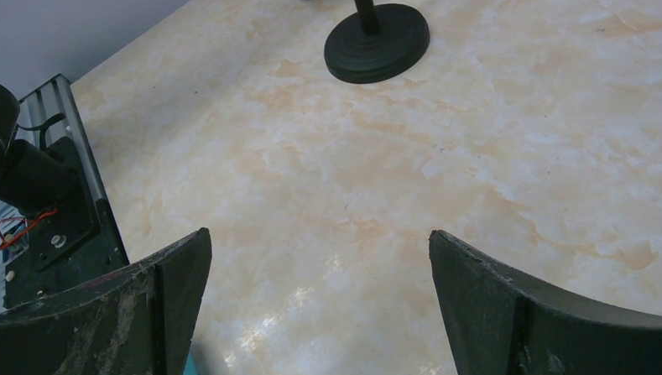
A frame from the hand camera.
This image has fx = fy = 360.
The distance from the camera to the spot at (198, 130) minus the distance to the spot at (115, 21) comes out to -20.4cm.
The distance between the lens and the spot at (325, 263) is 26.6cm.
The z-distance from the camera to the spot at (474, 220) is 24.8cm.
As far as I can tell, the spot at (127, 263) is 33.2cm from the camera.
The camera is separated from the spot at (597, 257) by 21.3cm.
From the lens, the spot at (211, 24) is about 53.2cm away.
